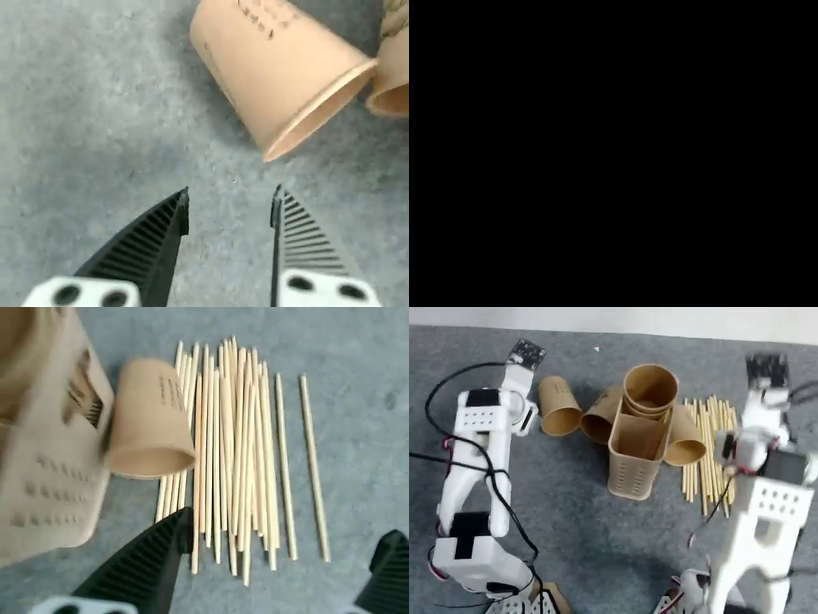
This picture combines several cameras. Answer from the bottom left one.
Q1. If you measured straight from the wooden chopsticks at x=236, y=454 to the spot at pixel x=355, y=529 with a ruler, what would you get, in cm?
A1. 14

Q2. Depth reading at the wooden chopsticks at x=236, y=454, in cm?
A2. 28

Q3. The spot at pixel x=220, y=337 further away than the spot at pixel x=155, y=534?
A3. Yes

Q4. Looking at this photo, what's the depth of the spot at pixel x=222, y=495, in cm?
A4. 27

Q5. How far off is the spot at pixel x=299, y=430 from whoever took this picture, in cm?
A5. 30

Q6. Estimate the camera's range to the spot at pixel x=215, y=402. Measure in cm.
A6. 29

Q7. Camera distance of the spot at pixel x=339, y=478, in cm?
A7. 29

